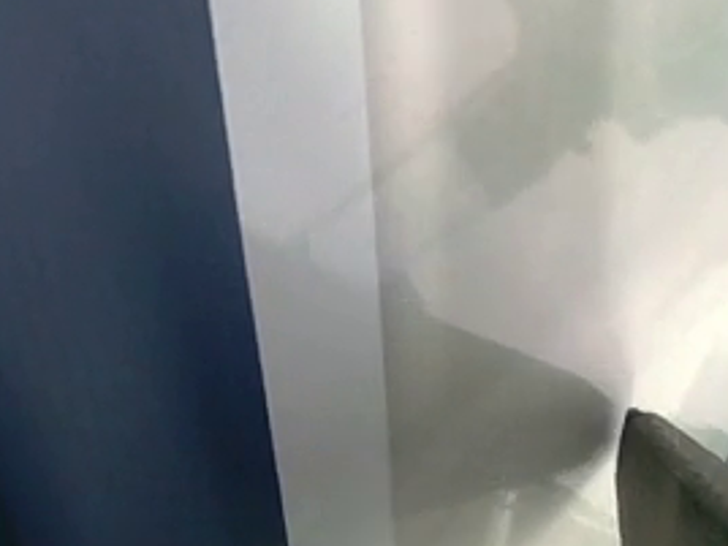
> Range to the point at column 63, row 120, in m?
0.07 meters
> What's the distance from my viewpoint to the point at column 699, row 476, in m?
0.12 meters
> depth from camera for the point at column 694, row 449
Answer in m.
0.13 meters
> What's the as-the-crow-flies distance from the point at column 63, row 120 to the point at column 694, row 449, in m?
0.09 meters
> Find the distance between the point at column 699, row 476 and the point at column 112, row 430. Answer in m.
0.07 meters
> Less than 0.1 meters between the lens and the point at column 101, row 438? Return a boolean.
True
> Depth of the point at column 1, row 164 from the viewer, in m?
0.07 meters
